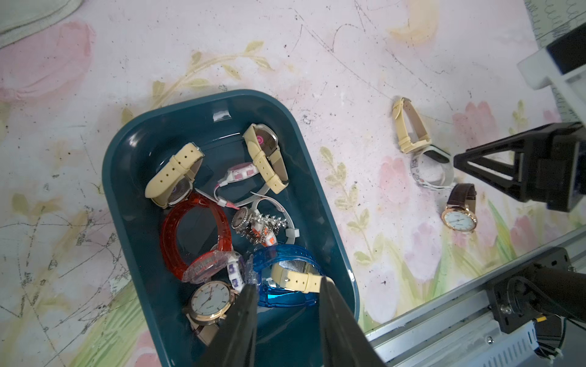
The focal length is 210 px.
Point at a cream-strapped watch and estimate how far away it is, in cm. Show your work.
Pixel: (403, 106)
Edges: (397, 101), (418, 149)
Apparent span = sqrt((418 - 397)**2 + (149 - 101)**2) = 52 px
Physical span ~ 7.3 cm
Distance = focal length * physical span / apparent span = 210 * 7.3 / 52 = 29.5 cm
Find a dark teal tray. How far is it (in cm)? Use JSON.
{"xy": [157, 133], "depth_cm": 18.6}
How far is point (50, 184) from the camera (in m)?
0.196
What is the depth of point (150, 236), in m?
0.183
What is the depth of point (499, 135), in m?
0.375
